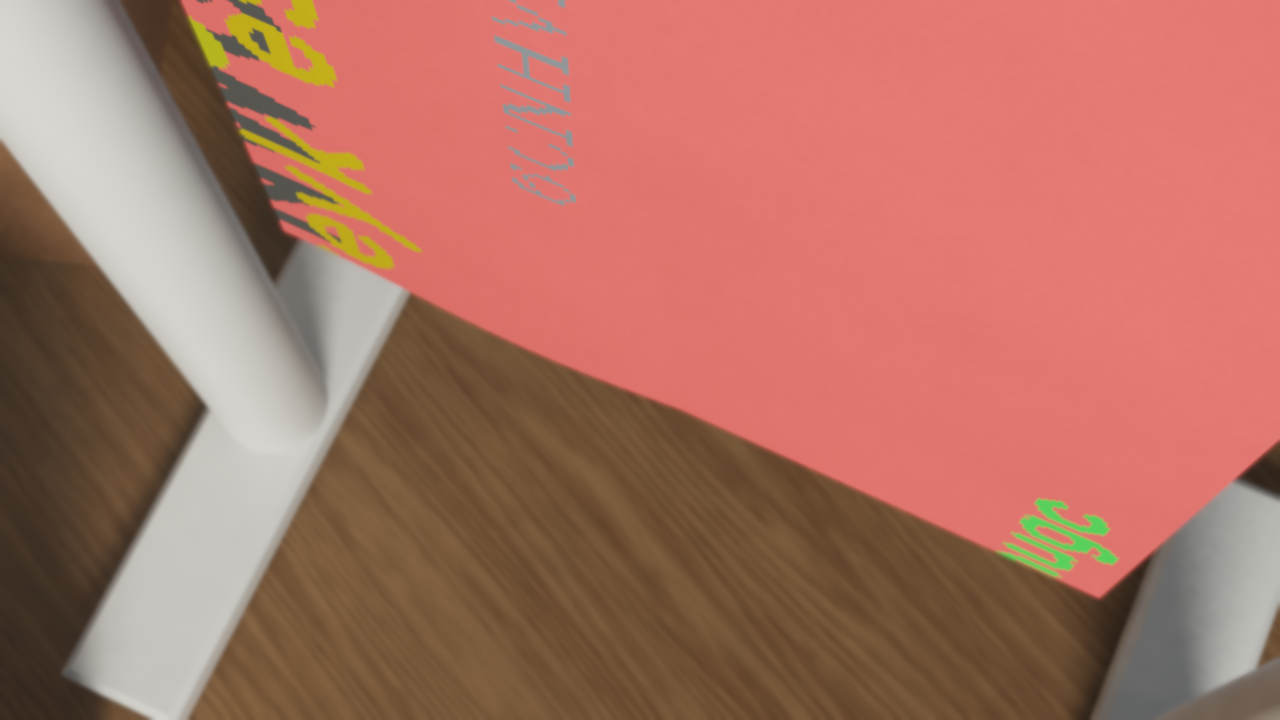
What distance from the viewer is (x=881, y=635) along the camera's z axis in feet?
1.51

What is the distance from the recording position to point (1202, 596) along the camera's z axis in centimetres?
45.1

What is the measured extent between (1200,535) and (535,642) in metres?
0.16

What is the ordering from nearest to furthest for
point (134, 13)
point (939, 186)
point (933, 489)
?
1. point (939, 186)
2. point (933, 489)
3. point (134, 13)

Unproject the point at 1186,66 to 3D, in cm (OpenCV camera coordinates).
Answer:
(3.6, -2.0, 12.6)

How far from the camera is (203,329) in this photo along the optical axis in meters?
0.37

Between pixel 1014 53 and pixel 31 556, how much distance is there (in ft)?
1.25

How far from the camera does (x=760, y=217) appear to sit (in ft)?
0.58

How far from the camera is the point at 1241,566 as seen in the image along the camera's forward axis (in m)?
0.45

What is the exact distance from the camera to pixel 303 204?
23.8cm

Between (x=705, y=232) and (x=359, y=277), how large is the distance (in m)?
0.30

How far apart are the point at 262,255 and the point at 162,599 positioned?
94mm

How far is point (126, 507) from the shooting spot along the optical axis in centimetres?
47.0

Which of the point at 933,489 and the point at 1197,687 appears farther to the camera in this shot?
the point at 1197,687

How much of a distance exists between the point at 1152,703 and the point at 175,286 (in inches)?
9.62

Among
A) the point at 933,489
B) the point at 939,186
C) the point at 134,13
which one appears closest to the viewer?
the point at 939,186

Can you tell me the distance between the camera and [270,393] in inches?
16.60

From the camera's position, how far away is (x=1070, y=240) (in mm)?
156

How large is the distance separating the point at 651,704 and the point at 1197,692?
128 millimetres

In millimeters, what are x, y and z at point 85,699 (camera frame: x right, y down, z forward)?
(-133, 82, 456)

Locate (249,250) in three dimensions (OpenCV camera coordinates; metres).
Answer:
(-0.077, -0.022, 0.373)
